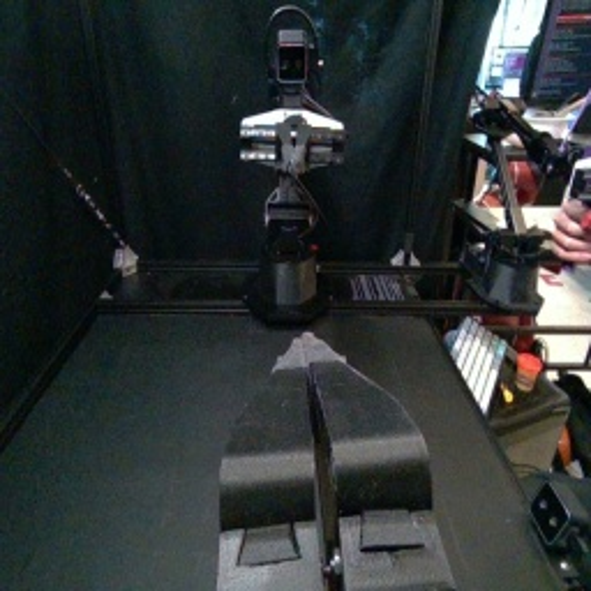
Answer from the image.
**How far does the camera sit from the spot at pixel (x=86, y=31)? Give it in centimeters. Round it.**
78 cm.

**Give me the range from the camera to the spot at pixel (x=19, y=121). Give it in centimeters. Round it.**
60 cm.

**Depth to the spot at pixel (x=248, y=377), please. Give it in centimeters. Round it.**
63 cm.

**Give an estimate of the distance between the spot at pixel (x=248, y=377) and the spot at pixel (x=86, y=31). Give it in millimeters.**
671 mm.

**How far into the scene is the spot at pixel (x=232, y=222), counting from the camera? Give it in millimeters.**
1007 mm.

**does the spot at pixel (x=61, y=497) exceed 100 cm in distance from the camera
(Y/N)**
N.

